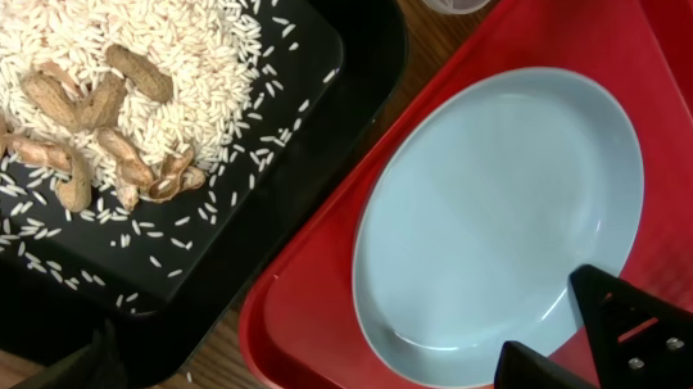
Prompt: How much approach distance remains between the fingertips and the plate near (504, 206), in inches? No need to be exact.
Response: 6 inches

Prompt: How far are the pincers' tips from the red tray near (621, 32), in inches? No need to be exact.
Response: 10 inches

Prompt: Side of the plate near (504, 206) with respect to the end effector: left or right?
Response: Right

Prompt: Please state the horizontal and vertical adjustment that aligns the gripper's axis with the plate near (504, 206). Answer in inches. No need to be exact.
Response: 4 inches right, then 1 inch down

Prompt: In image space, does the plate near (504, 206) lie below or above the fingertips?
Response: Above

